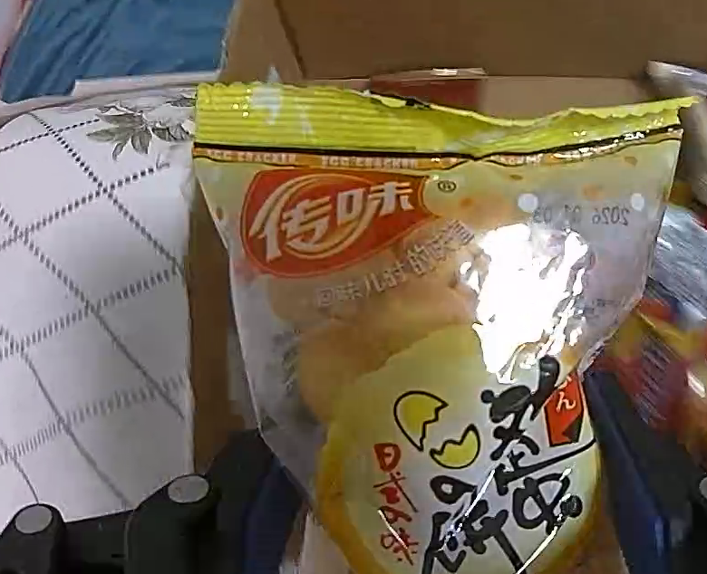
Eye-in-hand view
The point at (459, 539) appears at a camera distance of 3.3 in.
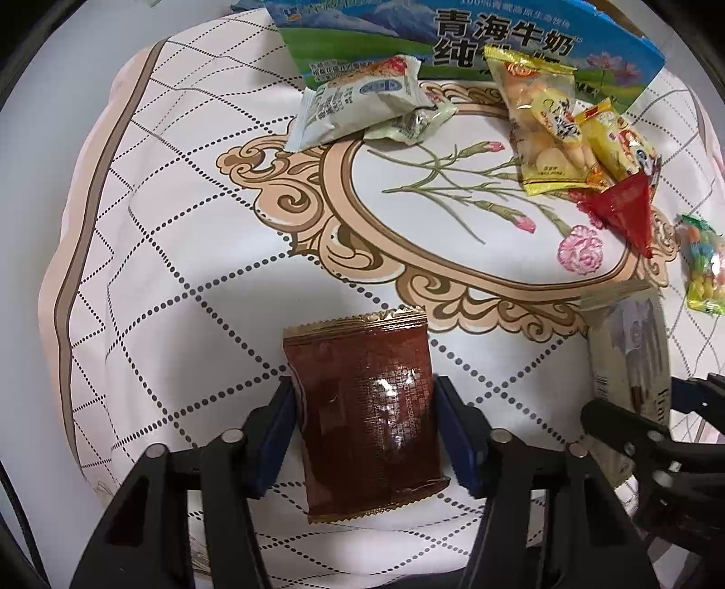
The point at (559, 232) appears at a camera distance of 5.1 in.
